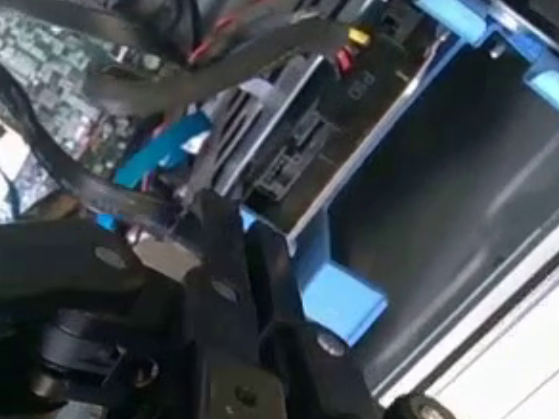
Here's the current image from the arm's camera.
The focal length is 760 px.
shallower of the surface at (353, 75) and the surface at (148, 337)	the surface at (148, 337)
depth of the surface at (427, 347)	20.9 centimeters
camera-to-surface at (420, 305) distance	22.6 centimeters
viewer distance to the surface at (240, 234)	14.7 centimeters
depth reading for the surface at (550, 125)	22.6 centimeters
depth reading for the surface at (395, 96)	19.2 centimeters
